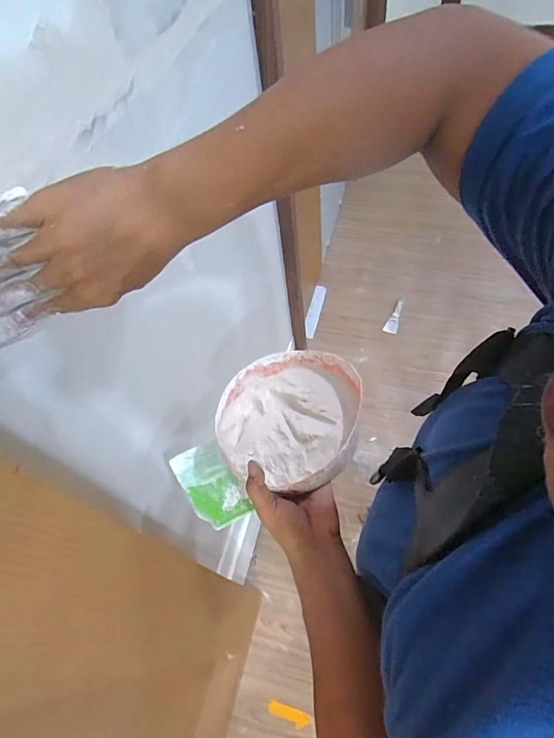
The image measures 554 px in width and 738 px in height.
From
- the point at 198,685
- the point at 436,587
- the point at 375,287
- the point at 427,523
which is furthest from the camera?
the point at 375,287

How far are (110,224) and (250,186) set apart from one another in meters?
0.098

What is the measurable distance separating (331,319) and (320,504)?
53.25 inches

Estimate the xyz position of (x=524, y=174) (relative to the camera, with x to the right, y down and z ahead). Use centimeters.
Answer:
(15.9, -12.5, 25.8)

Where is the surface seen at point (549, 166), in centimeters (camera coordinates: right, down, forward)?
(16.6, -12.4, 24.3)

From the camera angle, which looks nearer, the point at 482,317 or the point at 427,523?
the point at 427,523

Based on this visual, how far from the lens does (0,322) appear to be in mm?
332

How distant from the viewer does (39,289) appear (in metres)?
0.291

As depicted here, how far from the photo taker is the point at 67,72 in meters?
0.365

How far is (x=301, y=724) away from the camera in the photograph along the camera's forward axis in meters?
1.133

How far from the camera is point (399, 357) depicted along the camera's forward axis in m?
1.720

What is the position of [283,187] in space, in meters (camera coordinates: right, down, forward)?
(0.005, -0.137, 0.307)

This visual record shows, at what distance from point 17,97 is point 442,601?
473 millimetres

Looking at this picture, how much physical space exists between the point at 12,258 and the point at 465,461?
326 mm

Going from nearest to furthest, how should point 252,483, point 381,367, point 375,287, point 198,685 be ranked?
1. point 252,483
2. point 198,685
3. point 381,367
4. point 375,287

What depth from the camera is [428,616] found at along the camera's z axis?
24.8 centimetres

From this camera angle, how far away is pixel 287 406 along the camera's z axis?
62.8cm

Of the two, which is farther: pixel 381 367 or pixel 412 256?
pixel 412 256

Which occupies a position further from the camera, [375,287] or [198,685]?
[375,287]

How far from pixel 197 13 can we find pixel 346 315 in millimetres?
1357

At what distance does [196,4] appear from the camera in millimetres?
540

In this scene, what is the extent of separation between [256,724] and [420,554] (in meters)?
1.163

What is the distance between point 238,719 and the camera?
1149 millimetres
